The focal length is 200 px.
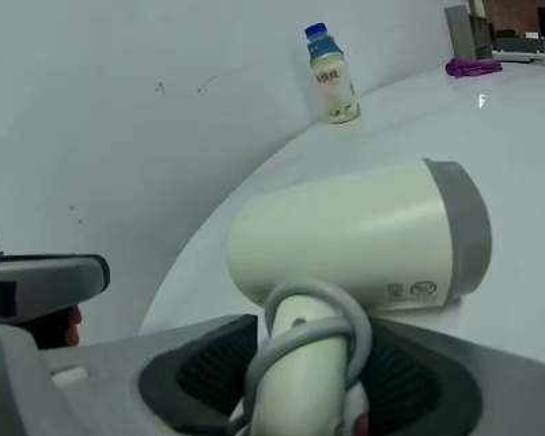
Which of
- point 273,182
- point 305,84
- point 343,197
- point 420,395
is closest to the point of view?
point 420,395

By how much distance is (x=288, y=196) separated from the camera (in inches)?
4.10

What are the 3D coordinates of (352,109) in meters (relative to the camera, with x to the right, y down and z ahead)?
(0.156, -0.223, 0.365)

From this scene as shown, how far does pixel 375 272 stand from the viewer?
6.5 cm

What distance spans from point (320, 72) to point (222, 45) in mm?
198

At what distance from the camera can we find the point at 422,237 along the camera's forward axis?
58 mm

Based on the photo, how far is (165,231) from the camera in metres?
0.385

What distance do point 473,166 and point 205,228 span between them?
1.120 feet

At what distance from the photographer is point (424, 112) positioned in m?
0.273

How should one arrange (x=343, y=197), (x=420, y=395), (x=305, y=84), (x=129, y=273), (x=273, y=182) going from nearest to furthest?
(x=420, y=395) → (x=343, y=197) → (x=273, y=182) → (x=129, y=273) → (x=305, y=84)

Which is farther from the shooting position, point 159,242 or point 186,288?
point 159,242

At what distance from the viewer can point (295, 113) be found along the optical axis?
1.454 ft

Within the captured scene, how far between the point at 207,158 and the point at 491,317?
435 mm

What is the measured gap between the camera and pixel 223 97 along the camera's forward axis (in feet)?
1.202

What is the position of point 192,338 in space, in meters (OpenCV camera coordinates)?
(-0.031, 0.044, 0.069)

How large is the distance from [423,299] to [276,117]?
443 millimetres

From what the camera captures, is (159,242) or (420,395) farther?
(159,242)

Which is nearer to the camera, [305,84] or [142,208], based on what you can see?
[142,208]

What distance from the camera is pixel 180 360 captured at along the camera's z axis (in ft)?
0.177

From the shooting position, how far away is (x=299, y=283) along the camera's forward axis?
0.080 m

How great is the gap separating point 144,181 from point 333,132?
1.178 ft

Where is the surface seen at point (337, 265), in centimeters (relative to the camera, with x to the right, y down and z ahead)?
(2.8, 2.1, 8.4)

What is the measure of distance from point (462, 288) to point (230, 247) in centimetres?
10.9
